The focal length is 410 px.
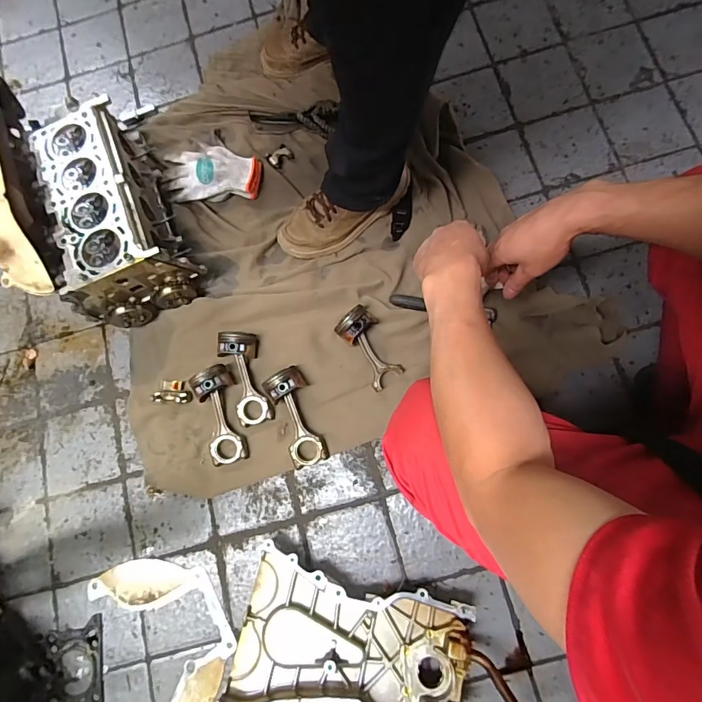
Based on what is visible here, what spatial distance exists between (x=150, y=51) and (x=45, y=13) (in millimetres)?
267

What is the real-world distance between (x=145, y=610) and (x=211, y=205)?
754 mm

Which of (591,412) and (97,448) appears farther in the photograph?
(97,448)

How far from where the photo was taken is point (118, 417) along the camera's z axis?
78.6cm

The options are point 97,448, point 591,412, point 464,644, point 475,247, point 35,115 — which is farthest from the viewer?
point 35,115

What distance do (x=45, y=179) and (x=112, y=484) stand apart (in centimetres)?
54.8

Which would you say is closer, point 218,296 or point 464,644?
point 464,644

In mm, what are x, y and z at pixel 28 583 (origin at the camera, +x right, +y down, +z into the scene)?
(-561, 404, 719)

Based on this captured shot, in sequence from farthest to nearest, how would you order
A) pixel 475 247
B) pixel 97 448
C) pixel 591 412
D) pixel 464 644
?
pixel 97 448
pixel 591 412
pixel 464 644
pixel 475 247

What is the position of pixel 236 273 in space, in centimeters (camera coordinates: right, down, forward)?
(-22.9, -15.5, 82.6)

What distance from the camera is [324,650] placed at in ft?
2.048

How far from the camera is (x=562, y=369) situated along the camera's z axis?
70.4 centimetres

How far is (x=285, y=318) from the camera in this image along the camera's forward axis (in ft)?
2.588

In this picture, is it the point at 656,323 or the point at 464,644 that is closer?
the point at 464,644

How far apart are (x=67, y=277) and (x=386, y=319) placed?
53.4 cm

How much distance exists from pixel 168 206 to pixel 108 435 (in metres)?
0.463

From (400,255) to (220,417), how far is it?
45.1cm

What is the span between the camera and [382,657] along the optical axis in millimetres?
625

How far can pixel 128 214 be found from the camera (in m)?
0.685

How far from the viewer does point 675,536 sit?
19.5 centimetres

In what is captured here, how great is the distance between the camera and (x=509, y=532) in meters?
0.282

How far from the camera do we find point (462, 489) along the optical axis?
35.7 cm

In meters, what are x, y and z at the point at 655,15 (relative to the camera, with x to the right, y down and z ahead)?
(0.579, -0.638, 0.786)
